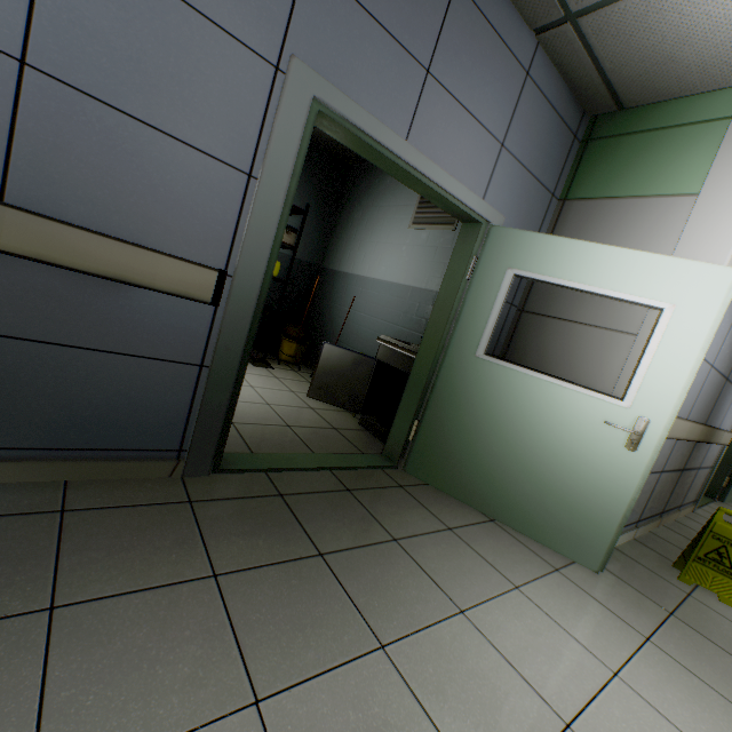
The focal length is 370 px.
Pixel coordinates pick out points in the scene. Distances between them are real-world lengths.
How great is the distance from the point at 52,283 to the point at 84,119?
641 millimetres

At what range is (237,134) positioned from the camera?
5.55 ft

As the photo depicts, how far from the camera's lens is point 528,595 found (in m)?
1.98

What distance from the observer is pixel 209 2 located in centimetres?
150

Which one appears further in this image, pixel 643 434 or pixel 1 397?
pixel 643 434

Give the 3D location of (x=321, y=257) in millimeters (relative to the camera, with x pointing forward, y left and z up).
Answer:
(6168, 742, 1821)

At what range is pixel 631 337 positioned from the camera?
2.63 m

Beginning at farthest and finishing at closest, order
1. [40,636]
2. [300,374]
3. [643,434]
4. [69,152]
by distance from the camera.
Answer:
1. [300,374]
2. [643,434]
3. [69,152]
4. [40,636]

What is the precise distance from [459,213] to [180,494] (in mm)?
2571

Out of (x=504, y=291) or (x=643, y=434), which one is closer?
(x=643, y=434)

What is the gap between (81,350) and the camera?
161 cm

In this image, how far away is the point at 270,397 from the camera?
384 cm

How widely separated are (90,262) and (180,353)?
54cm

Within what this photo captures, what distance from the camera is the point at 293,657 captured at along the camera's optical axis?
1.24 meters

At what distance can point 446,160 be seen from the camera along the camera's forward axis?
241cm

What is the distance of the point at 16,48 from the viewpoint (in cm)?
125

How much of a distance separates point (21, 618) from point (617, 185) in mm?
4101

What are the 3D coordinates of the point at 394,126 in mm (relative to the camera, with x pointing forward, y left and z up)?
(2121, -162, 1389)

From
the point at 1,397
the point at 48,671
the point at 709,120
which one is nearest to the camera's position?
the point at 48,671

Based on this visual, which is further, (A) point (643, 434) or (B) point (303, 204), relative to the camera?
(B) point (303, 204)

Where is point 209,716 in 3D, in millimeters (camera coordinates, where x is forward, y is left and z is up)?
(1007, 429, -964)

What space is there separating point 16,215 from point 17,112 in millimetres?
353

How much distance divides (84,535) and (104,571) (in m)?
0.22
